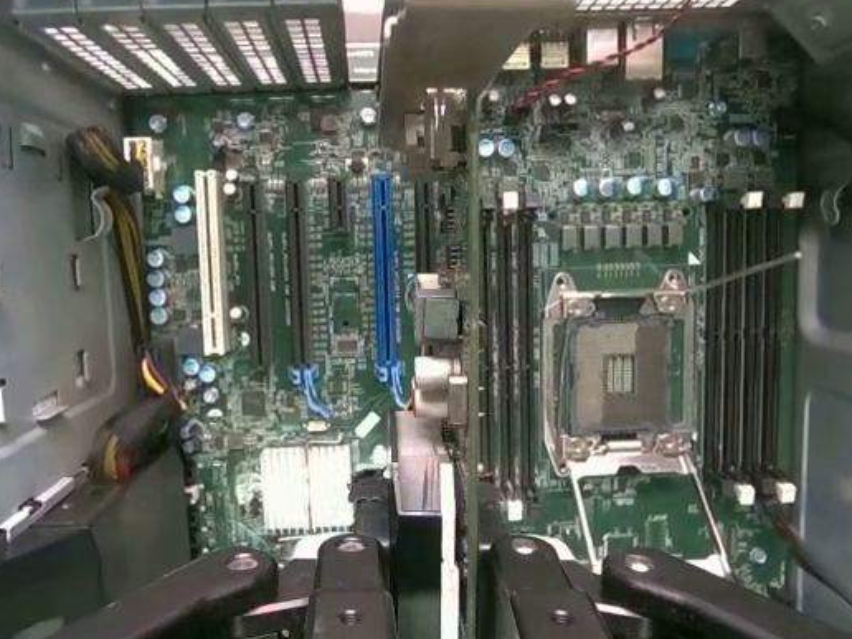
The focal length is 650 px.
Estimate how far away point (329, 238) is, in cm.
31.7
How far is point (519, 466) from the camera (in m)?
0.326
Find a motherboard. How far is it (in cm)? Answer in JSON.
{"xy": [631, 187], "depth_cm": 31.1}
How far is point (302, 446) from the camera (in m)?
0.324
